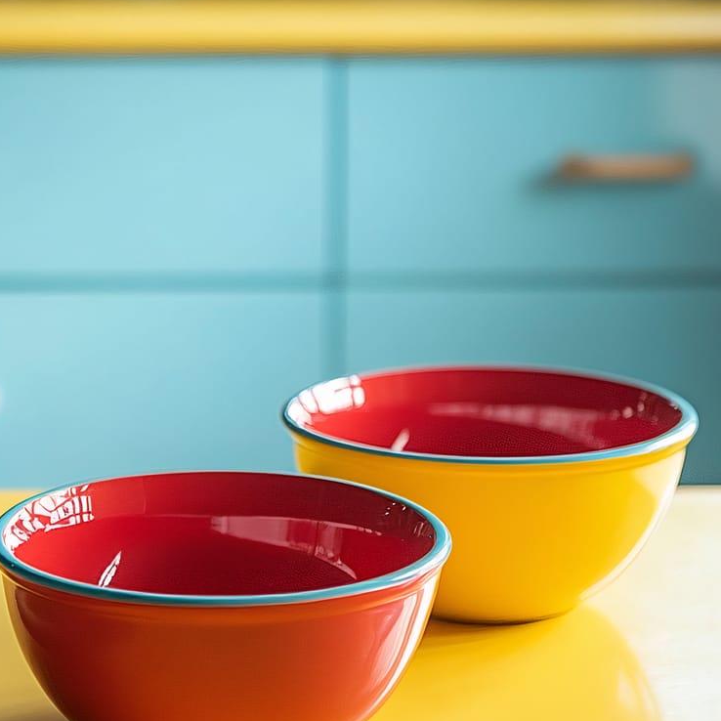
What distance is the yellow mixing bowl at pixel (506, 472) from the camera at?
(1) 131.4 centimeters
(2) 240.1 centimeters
1
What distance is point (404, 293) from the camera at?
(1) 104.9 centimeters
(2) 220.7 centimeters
2
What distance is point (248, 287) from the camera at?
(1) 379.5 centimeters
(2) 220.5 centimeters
2
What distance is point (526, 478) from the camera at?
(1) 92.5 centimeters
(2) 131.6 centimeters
2
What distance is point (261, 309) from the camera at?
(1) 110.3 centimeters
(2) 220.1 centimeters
2
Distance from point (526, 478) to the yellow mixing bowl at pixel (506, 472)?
1.0 centimeters
